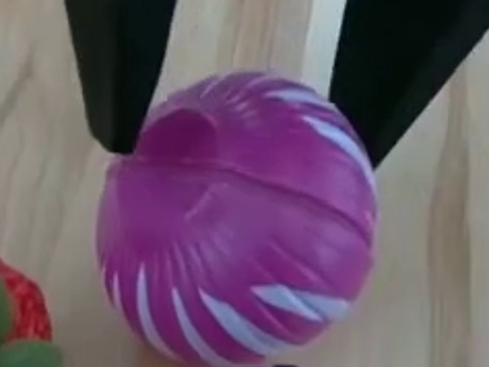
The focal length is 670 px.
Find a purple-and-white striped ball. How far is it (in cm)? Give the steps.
Pixel: (238, 207)
Opposite edges: (100, 219), (376, 219)
Size in the image = 376 - 100 = 276 px
True size ≈ 4.7 cm
Depth = focal length × true size / size in the image = 670 × 4.7 / 276 = 11.4 cm
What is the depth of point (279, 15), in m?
0.197
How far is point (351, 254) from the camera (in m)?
0.109
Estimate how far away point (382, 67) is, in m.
0.128
